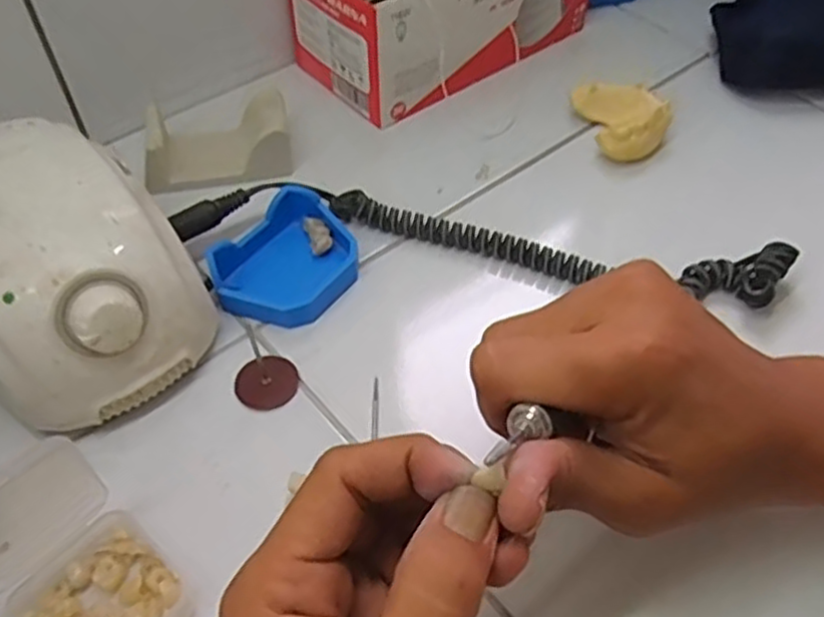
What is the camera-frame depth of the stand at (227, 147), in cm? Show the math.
Edges: (145, 150), (288, 130)
Real span across the line of sight ~ 8.9 cm
Span in pixels = sqrt((288 - 145)**2 + (150 - 130)**2) = 144 px
Focal length ~ 720 px
Distance = focal length * real span / span in pixels = 720 * 8.9 / 144 = 44.5 cm
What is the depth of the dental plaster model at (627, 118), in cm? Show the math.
Edges: (572, 107), (671, 108)
Real span across the line of sight ~ 6.4 cm
Span in pixels = sqrt((671 - 572)**2 + (108 - 107)**2) = 99 px
Distance = focal length * real span / span in pixels = 720 * 6.4 / 99 = 46.5 cm
